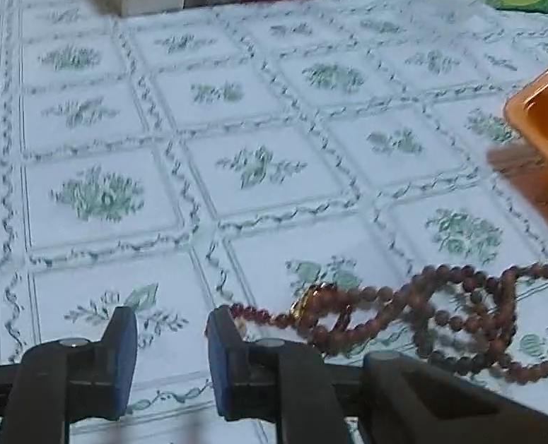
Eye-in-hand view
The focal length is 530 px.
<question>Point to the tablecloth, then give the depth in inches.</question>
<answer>62,140, 12.1 in</answer>
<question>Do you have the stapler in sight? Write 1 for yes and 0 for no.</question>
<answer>0</answer>
